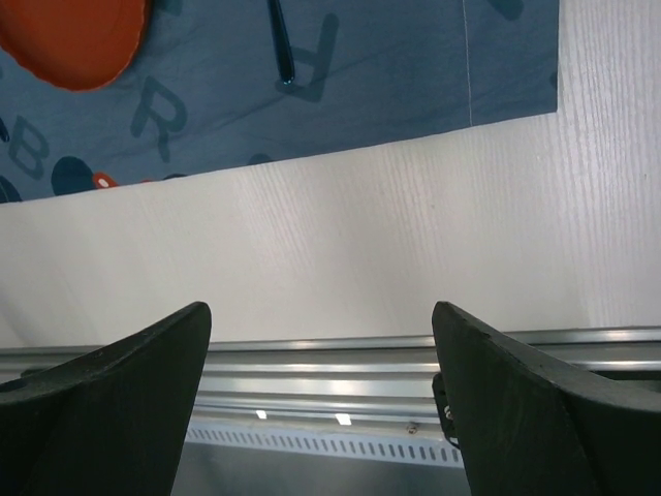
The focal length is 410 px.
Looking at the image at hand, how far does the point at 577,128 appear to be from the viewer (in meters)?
0.25

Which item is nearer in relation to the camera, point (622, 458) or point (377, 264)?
point (622, 458)

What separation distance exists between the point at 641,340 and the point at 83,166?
0.50 metres

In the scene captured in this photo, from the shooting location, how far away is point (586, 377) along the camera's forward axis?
0.08m

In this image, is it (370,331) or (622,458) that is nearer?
(622,458)

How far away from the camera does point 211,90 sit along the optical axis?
310 millimetres

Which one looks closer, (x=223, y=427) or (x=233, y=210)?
(x=233, y=210)

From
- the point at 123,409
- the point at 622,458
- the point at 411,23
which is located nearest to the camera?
the point at 622,458

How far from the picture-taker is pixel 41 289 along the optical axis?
50.2 centimetres

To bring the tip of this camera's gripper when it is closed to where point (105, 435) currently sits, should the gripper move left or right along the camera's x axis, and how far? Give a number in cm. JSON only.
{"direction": "left", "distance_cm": 4.0}

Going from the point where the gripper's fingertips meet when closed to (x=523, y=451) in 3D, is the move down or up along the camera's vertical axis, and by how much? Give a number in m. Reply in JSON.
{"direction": "down", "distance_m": 0.021}

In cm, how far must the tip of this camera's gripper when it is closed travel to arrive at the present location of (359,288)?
20.3

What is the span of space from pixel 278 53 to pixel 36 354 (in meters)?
0.57

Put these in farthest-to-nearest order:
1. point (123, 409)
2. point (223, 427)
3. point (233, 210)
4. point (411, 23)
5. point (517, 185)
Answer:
point (223, 427), point (233, 210), point (517, 185), point (411, 23), point (123, 409)

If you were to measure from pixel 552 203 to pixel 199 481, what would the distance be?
22.77 inches

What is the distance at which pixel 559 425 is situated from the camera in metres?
0.07

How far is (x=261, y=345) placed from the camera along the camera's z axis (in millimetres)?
420

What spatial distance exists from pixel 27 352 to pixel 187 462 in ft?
0.93

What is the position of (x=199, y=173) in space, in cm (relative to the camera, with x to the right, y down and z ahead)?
(-11.2, -6.8, 34.8)

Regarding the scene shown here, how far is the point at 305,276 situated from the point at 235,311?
95 mm

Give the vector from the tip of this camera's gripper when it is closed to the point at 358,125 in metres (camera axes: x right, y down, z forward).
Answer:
(0.024, -0.109, 0.138)

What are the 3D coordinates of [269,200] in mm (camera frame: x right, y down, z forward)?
(-51, -42, 339)

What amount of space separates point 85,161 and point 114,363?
14.43 inches

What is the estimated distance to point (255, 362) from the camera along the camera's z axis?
0.43 meters

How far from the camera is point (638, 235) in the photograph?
262mm

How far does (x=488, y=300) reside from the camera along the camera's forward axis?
31.6cm

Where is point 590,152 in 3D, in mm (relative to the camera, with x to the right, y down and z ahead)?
(162, -62, 250)
